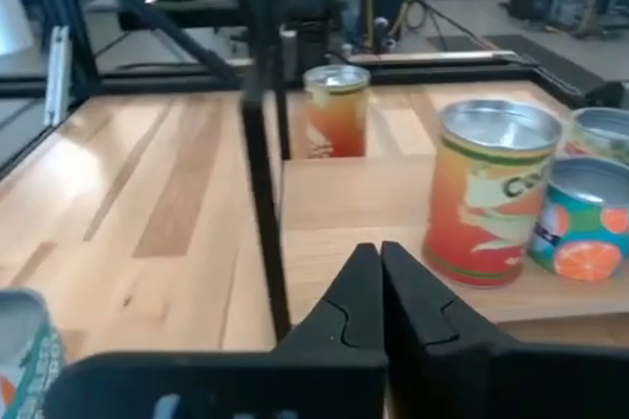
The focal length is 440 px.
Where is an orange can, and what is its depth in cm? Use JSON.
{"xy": [336, 83], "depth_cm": 44.6}
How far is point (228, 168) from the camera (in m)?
0.511
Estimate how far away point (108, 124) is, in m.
0.623
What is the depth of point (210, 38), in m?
1.089
